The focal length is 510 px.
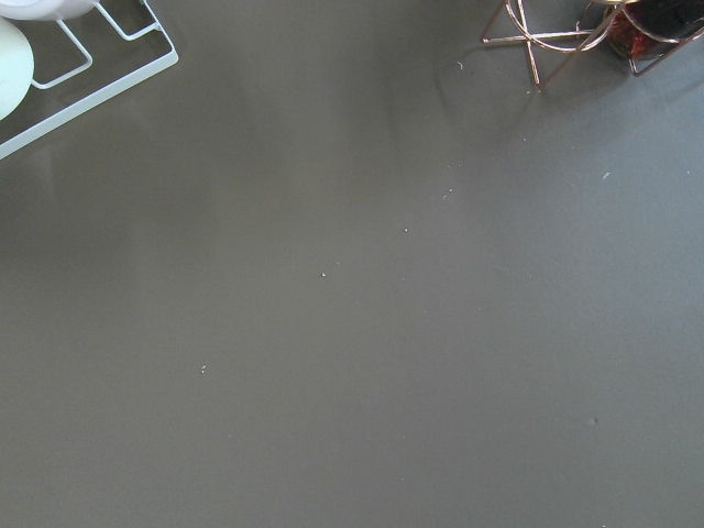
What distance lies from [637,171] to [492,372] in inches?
8.27

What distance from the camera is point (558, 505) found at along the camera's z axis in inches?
15.10

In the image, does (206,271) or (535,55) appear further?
(535,55)

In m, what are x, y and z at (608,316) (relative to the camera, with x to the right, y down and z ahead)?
(0.204, 0.039, 0.407)

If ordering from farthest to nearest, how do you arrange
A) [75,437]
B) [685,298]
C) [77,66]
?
[685,298] > [77,66] > [75,437]

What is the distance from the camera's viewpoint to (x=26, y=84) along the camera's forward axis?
30.0cm

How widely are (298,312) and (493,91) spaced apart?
9.45 inches

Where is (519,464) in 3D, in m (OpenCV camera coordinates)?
(0.125, 0.148, 0.383)

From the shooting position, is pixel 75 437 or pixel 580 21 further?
pixel 580 21

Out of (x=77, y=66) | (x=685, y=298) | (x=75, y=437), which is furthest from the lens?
(x=685, y=298)

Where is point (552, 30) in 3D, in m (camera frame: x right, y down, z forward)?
(0.169, -0.200, 0.432)

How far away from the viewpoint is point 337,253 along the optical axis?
390mm

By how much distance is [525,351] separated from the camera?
395 millimetres

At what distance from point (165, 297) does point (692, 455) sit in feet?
1.39

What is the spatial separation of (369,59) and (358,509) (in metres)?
0.34

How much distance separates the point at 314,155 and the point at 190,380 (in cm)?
19.2

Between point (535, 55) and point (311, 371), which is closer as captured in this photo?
point (311, 371)

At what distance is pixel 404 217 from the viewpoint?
398 mm

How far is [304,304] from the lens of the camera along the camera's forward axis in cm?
38.2

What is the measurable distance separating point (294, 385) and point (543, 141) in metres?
0.28

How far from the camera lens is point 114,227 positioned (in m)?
0.38

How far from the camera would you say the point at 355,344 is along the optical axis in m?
0.38

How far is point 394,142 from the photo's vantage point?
0.41 metres
